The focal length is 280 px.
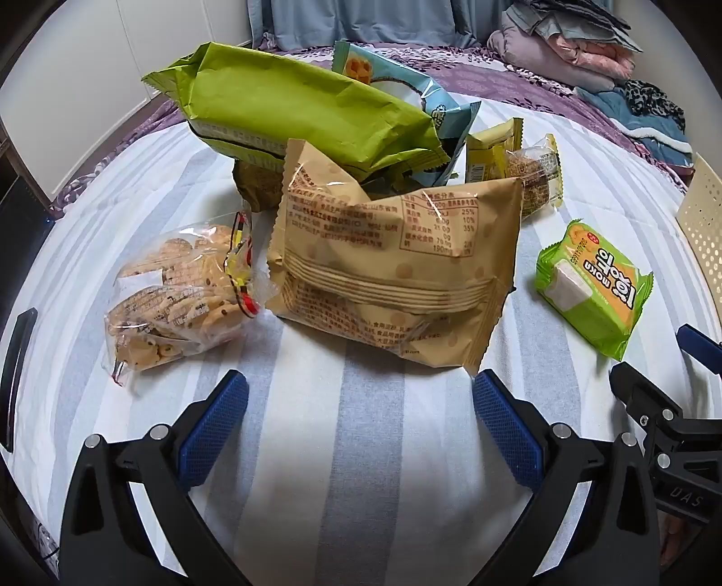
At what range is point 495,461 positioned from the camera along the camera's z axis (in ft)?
0.289

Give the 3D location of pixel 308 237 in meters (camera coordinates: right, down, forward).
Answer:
(-0.017, -0.020, 0.091)

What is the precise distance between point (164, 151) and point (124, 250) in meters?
0.246

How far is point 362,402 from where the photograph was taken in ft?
0.350

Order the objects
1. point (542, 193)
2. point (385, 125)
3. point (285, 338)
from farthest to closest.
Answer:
point (542, 193) → point (285, 338) → point (385, 125)

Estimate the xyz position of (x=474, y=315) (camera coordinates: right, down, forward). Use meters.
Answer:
(0.044, 0.007, 0.099)

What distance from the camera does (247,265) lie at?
0.121m

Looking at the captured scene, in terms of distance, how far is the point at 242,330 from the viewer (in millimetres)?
126

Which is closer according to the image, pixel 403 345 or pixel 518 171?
pixel 403 345

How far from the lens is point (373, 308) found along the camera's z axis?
9.2 cm

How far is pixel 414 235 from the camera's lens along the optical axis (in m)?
0.080

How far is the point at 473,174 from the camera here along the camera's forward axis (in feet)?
0.507

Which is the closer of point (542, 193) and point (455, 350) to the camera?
point (455, 350)

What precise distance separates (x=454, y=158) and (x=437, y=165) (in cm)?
3.0

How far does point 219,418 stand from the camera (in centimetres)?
8.2

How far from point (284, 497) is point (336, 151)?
0.463ft

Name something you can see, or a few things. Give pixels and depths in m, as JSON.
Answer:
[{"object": "small green wafer pack", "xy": [591, 289], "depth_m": 0.103}, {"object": "big green bag", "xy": [307, 113], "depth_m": 0.097}, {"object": "striped bedsheet", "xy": [361, 451], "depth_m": 0.095}, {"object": "tan packet", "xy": [393, 266], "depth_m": 0.084}]

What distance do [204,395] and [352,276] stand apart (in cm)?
8.8
